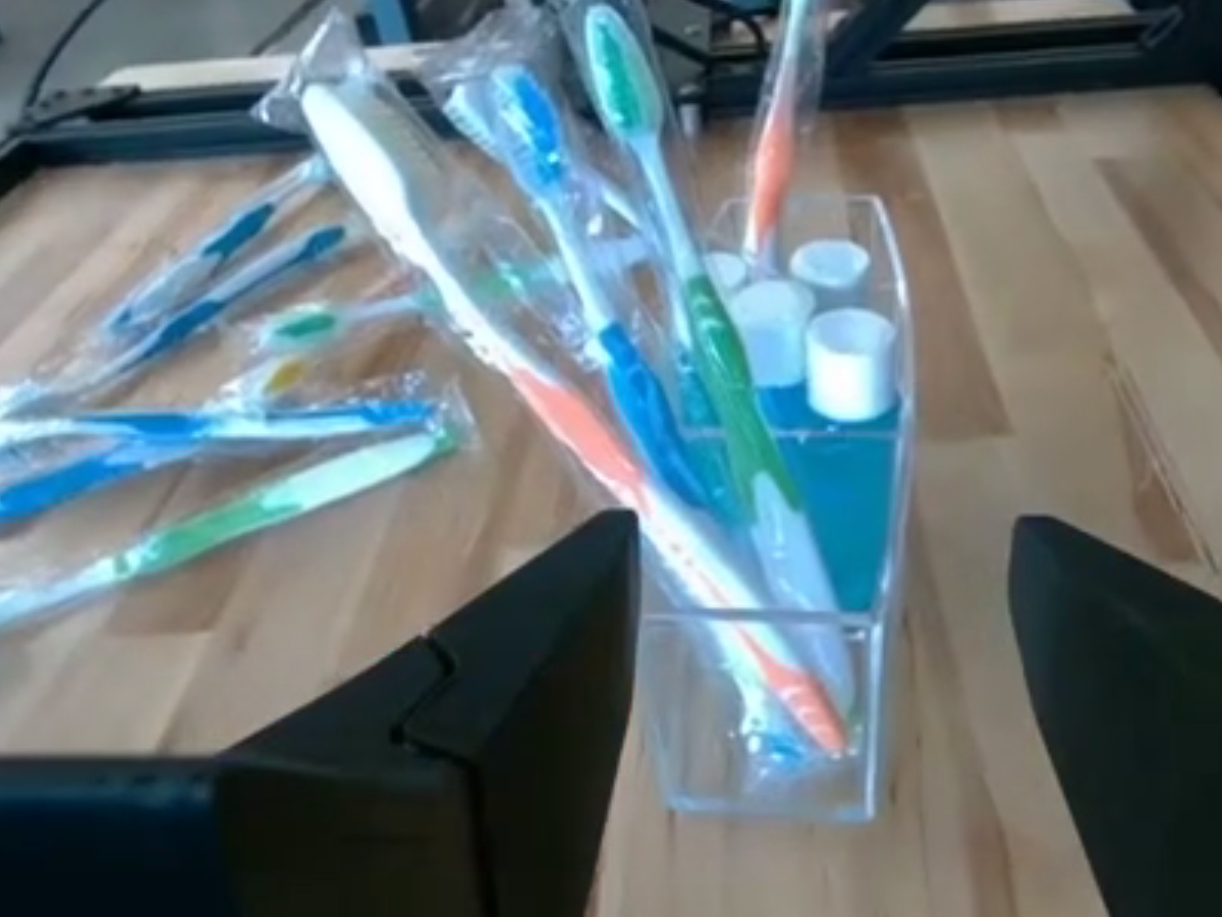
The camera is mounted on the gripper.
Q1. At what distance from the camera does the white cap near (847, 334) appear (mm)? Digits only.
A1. 246

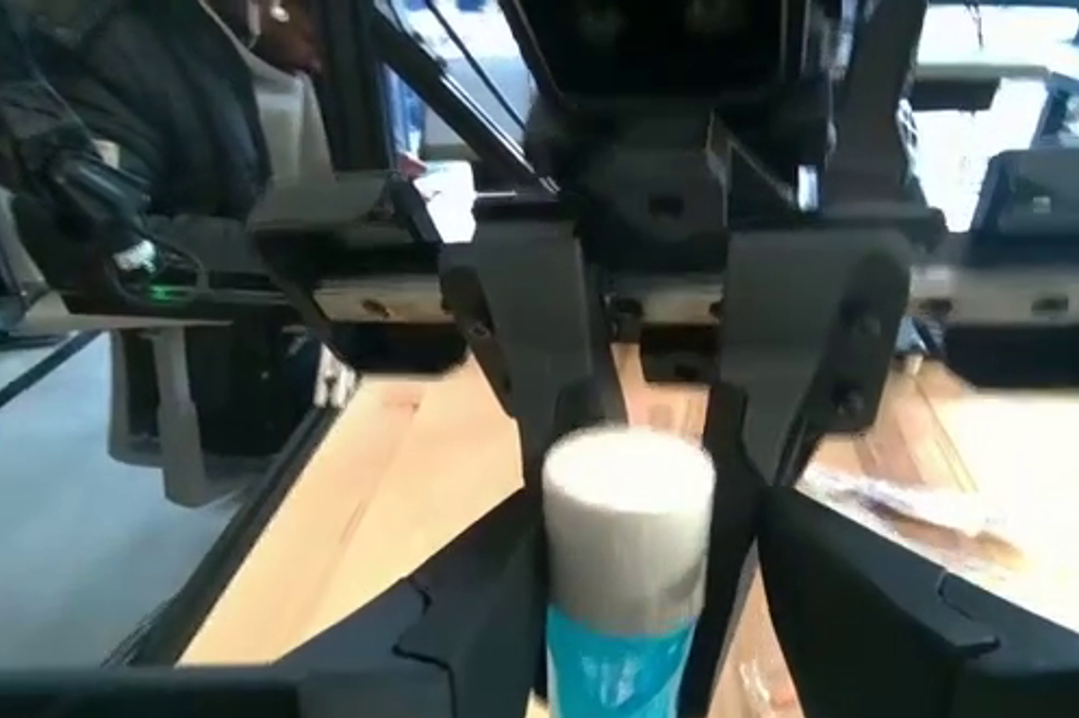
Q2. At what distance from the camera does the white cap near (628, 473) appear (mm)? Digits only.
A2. 90

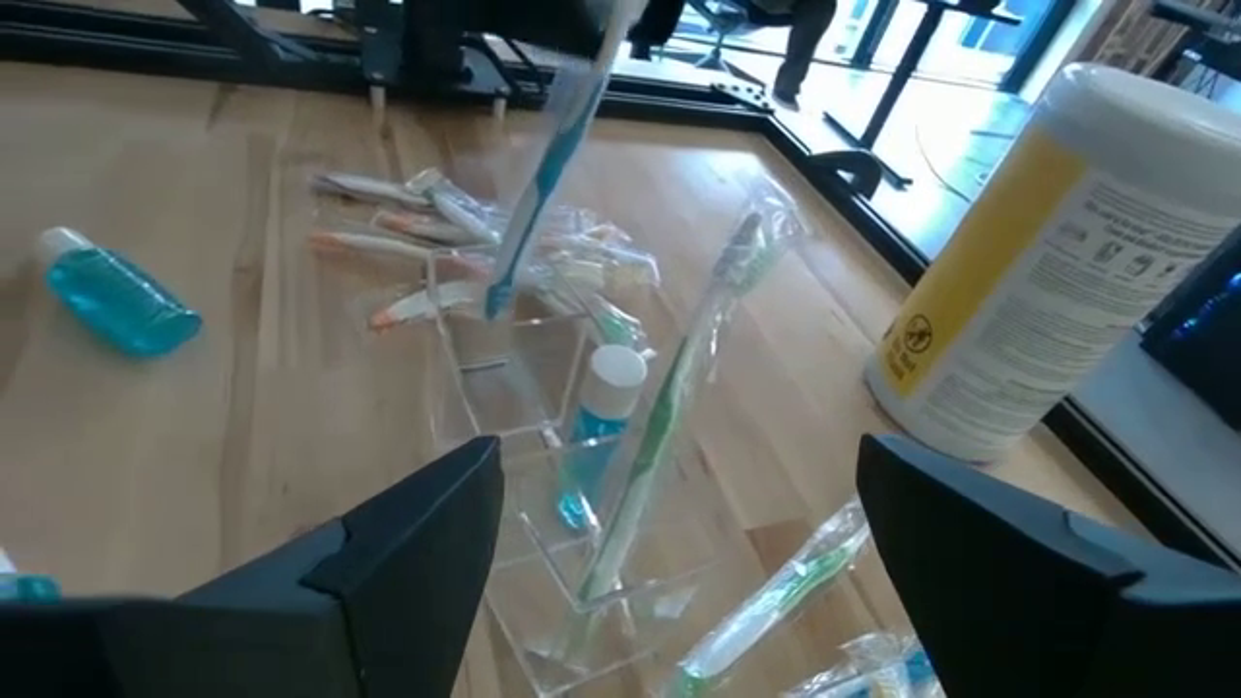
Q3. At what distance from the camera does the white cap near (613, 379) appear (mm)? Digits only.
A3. 235

